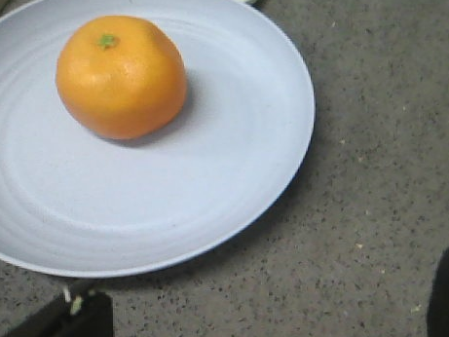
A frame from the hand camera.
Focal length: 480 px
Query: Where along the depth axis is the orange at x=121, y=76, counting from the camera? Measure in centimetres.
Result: 25.8 centimetres from the camera.
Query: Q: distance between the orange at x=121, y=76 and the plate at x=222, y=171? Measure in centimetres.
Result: Best guess: 7.9 centimetres.
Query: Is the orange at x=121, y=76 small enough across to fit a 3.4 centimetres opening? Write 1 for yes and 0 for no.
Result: 0
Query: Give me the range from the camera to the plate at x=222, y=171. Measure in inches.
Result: 11.4 inches.
